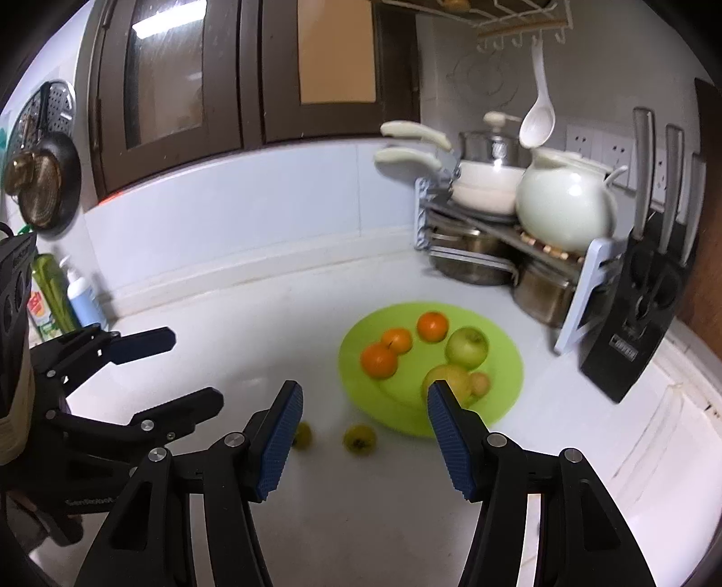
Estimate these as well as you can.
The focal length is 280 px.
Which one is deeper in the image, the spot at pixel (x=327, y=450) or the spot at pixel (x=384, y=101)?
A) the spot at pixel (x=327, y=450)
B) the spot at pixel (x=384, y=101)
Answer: B
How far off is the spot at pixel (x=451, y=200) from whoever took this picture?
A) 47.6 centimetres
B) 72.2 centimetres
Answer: A
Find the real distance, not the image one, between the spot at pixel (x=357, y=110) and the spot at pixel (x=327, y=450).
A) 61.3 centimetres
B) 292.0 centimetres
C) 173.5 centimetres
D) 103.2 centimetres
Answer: A
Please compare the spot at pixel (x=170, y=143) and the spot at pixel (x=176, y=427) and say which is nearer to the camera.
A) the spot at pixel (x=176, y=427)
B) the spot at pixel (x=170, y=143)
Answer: A
